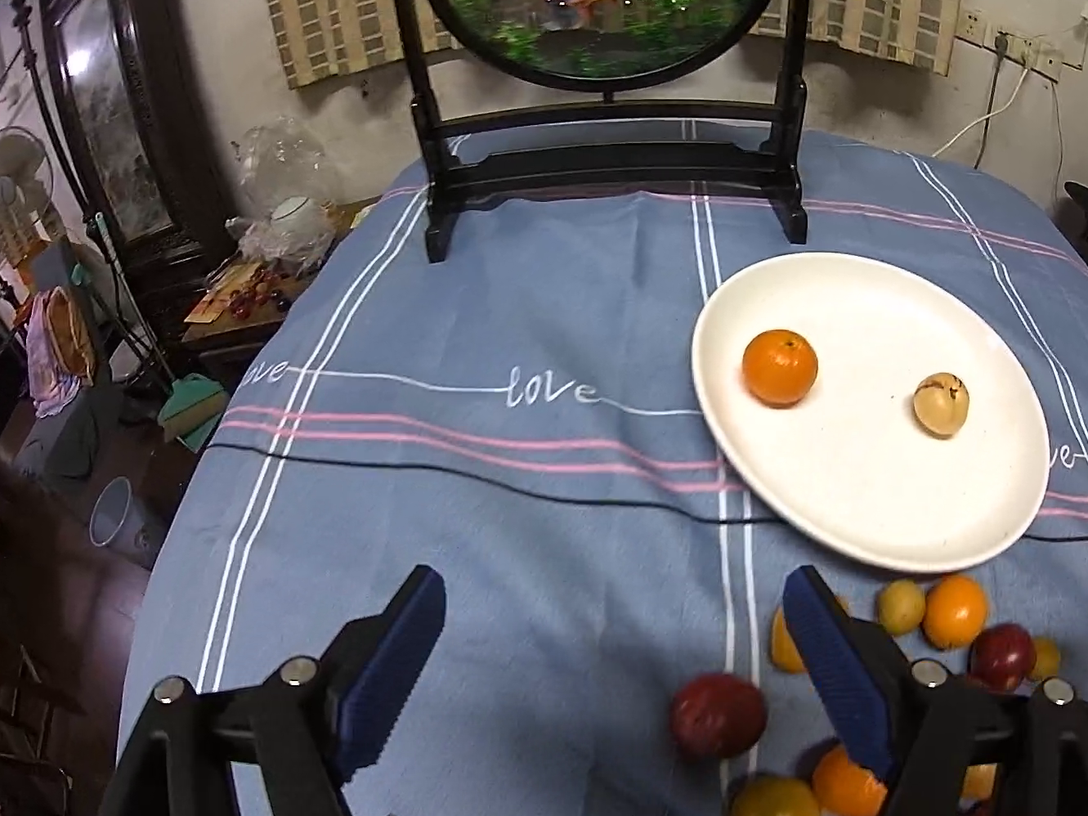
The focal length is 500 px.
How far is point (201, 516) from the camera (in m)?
0.261
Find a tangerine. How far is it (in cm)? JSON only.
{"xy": [846, 788], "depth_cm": 14.5}
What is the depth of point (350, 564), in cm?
25.3
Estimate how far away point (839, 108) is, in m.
0.867
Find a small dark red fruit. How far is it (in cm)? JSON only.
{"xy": [718, 710], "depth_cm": 17.9}
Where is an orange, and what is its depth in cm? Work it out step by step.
Pixel: (777, 356)
Opposite edges: (780, 329), (780, 406)
Size in the image = 406 − 329 = 77 px
Physical size ≈ 4.5 cm
Depth = focal length × physical size / size in the image = 500 × 4.5 / 77 = 29.2 cm
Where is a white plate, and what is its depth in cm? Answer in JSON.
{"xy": [846, 464], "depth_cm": 27.4}
